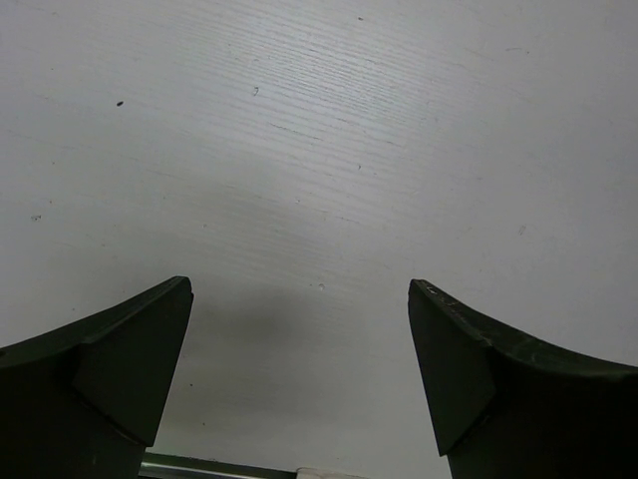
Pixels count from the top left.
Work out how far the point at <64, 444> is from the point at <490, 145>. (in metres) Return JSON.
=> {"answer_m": 0.262}
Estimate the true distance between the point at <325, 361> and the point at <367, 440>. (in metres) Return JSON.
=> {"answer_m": 0.068}
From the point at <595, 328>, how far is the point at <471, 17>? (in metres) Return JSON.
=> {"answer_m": 0.236}
